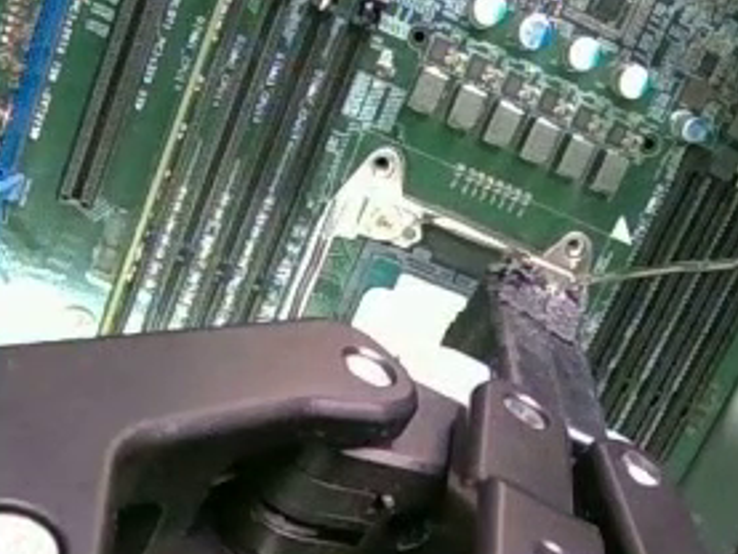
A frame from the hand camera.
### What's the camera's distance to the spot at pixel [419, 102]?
26.5 cm

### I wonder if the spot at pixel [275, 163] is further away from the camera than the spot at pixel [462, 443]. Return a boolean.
True

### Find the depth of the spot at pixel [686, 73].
27.3 cm

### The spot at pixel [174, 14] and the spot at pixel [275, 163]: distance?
4.1 cm

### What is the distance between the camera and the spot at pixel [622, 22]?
26.8 cm

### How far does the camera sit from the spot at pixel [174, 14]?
25.8 cm

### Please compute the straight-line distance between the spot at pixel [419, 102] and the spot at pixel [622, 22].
5.5 cm

